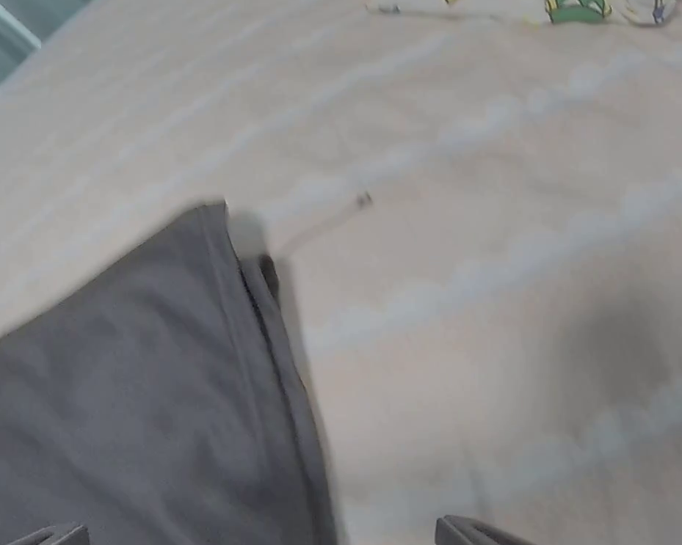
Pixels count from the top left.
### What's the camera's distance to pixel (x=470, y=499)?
4.9 in.

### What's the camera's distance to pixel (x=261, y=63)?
11.5 in.

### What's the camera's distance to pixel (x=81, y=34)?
25.1 in.

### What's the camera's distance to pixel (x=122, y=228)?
10.1 in.

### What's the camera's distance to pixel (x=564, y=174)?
6.8 in.

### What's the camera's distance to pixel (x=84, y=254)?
10.3 in.

